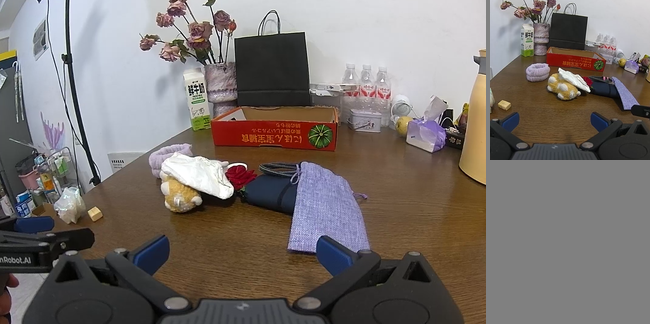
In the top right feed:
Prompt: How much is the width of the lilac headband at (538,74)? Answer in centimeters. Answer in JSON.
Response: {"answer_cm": 8.8}

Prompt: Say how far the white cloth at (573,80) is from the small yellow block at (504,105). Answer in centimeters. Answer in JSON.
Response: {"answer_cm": 20.1}

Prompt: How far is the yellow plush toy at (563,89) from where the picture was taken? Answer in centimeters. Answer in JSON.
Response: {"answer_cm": 29.8}

